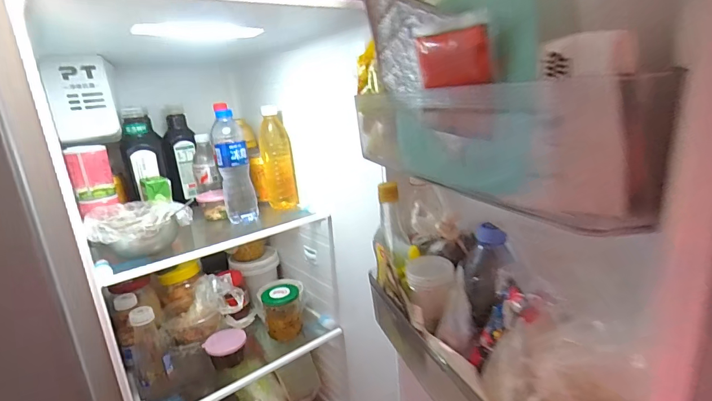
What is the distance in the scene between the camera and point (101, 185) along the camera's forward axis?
704mm

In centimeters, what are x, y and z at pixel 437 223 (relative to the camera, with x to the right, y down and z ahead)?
(10.0, 2.8, 47.0)

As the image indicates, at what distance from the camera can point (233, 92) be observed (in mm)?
1003

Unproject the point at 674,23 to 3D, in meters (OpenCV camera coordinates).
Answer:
(0.162, -0.090, 0.195)

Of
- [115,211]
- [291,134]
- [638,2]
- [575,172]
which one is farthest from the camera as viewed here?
[291,134]

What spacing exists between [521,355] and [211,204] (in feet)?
2.268

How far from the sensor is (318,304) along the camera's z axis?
0.947m

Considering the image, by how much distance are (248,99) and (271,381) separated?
71.7 cm

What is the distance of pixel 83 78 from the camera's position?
684 millimetres

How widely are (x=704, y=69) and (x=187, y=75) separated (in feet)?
3.268

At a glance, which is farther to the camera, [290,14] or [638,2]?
[290,14]

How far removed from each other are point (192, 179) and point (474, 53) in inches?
31.14

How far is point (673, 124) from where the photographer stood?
19.8 centimetres

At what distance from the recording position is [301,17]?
0.735m

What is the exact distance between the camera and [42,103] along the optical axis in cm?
64.6

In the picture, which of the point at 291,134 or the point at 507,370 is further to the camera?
the point at 291,134

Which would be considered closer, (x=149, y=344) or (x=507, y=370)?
(x=507, y=370)

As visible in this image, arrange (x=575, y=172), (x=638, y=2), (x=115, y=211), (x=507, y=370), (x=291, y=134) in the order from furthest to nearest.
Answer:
1. (x=291, y=134)
2. (x=115, y=211)
3. (x=507, y=370)
4. (x=575, y=172)
5. (x=638, y=2)

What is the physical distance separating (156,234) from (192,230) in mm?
307

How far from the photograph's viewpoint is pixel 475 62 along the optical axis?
0.269m

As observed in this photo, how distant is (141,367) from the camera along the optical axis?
752 millimetres

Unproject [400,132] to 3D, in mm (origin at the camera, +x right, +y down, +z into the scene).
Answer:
(49, -74, 419)

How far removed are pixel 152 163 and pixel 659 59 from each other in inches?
32.38
